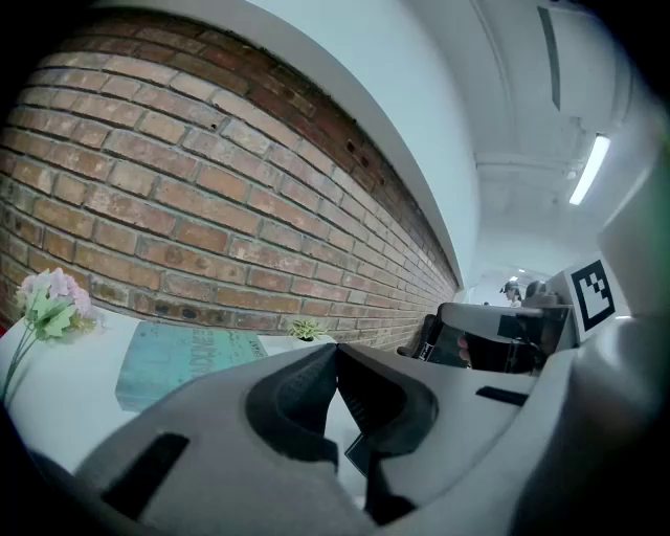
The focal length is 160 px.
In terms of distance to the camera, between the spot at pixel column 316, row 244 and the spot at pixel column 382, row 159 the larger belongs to the spot at pixel column 382, row 159.
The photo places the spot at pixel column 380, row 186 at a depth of 0.564 m.
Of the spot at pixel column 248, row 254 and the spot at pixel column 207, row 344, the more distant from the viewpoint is the spot at pixel column 248, row 254.
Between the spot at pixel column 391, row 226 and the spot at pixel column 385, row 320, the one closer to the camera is the spot at pixel column 391, row 226.
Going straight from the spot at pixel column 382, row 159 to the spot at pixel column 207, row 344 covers 0.771 m.
